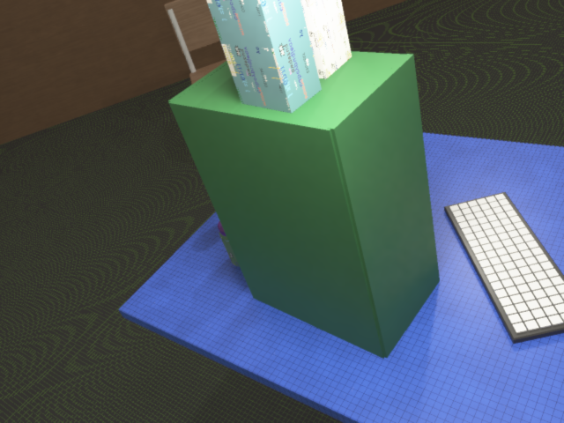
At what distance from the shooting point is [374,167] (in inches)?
28.19

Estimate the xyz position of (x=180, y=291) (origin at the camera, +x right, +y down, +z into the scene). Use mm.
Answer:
(-222, 174, 1160)

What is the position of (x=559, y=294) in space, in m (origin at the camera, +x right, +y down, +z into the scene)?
(0.463, 0.139, 0.887)

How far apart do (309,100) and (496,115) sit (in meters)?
2.32

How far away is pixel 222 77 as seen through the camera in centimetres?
83.8

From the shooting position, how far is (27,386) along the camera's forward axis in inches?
83.28

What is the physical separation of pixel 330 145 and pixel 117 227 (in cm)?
239.1

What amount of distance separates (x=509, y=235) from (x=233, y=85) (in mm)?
600

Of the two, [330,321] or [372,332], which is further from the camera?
[330,321]

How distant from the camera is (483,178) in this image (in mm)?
1189

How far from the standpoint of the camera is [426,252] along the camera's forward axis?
0.92 m

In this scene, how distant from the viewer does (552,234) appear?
101.0 cm

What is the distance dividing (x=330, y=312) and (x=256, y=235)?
0.18 meters

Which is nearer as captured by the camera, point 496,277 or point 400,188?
point 400,188

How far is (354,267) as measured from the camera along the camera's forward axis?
30.58 inches

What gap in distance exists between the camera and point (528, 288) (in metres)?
0.91
